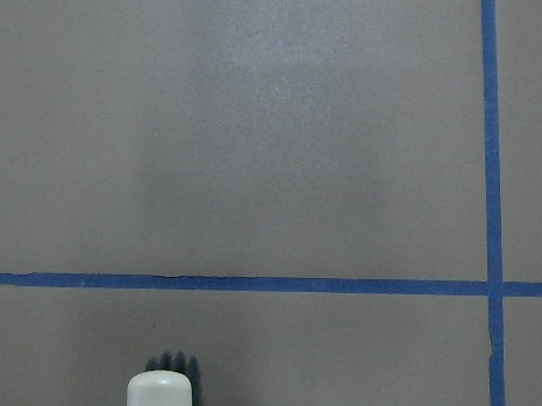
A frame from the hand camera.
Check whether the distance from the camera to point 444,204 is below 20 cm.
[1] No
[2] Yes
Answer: 1
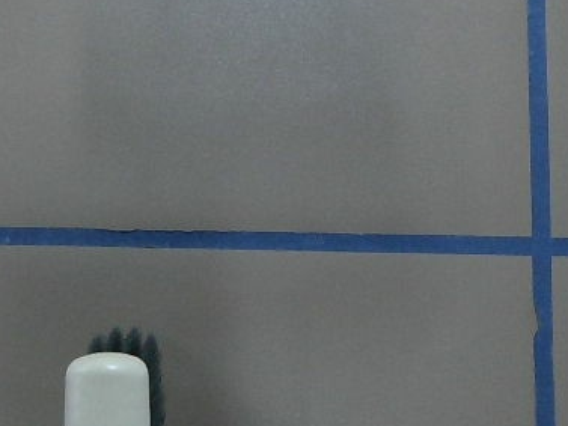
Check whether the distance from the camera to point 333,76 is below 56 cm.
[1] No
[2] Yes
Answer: 2
